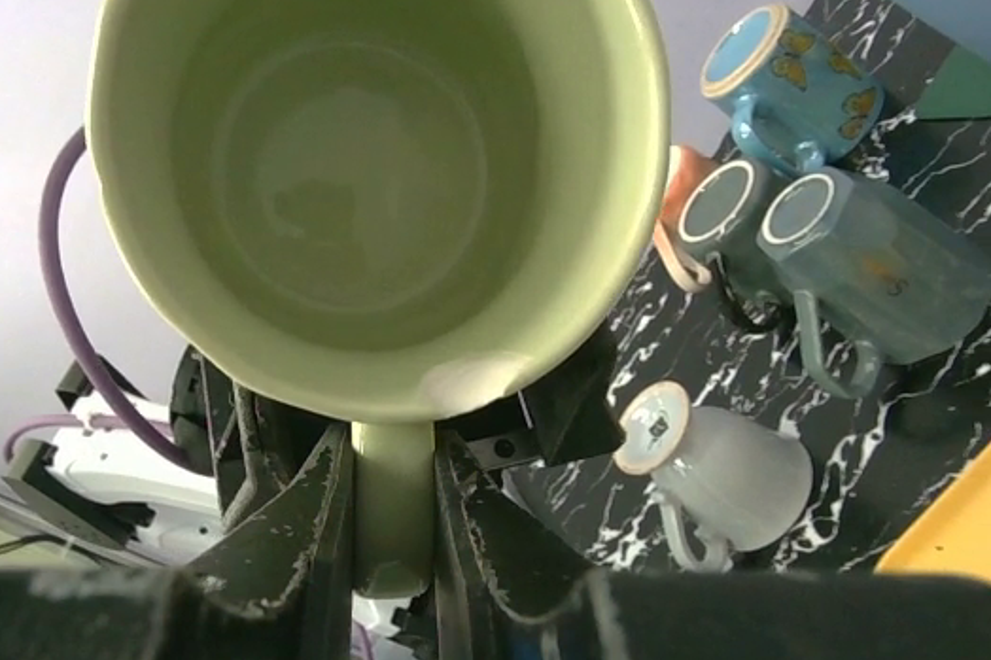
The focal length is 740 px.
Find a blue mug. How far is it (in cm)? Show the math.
Pixel: (799, 101)
Opposite edges: (719, 42), (850, 148)
Span in pixels = sqrt((850 - 719)^2 + (148 - 42)^2) = 169 px
True span ≈ 13.3 cm
Depth = focal length * true span / span in pixels = 740 * 13.3 / 169 = 58.2 cm
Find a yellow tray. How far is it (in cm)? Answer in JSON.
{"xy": [954, 538], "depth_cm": 36.4}
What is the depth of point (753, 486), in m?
0.453
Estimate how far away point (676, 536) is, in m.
0.466
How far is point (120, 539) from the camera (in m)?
0.495
